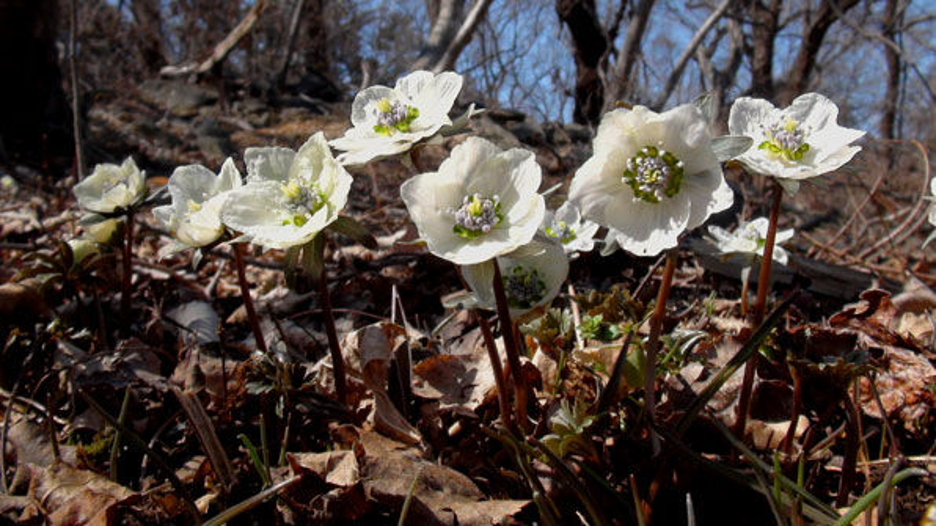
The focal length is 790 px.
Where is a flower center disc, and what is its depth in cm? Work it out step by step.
Position in the image: (654, 175)
Endpoints: (624, 173), (682, 175)
Size in the image = √((682 − 624)² + (175 − 173)²) = 58 px
Actual size ≈ 1.1 cm
Depth = focal length × actual size ÷ size in the image = 790 × 1.1 ÷ 58 = 15.0 cm
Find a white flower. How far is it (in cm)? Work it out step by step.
Position in the image: (650, 178)
Endpoints: (586, 219), (710, 135)
Size in the image = √((710 − 586)² + (219 − 135)²) = 150 px
Actual size ≈ 2.8 cm
Depth = focal length × actual size ÷ size in the image = 790 × 2.8 ÷ 150 = 14.7 cm
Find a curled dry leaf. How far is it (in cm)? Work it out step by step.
Position in the image: (891, 363)
Endpoints: (861, 295), (922, 431)
Size in the image = √((922 − 861)² + (431 − 295)²) = 149 px
Actual size ≈ 3.7 cm
Depth = focal length × actual size ÷ size in the image = 790 × 3.7 ÷ 149 = 19.6 cm
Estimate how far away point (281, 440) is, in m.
0.194
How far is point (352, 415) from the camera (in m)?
0.193
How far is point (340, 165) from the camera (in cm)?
16.7
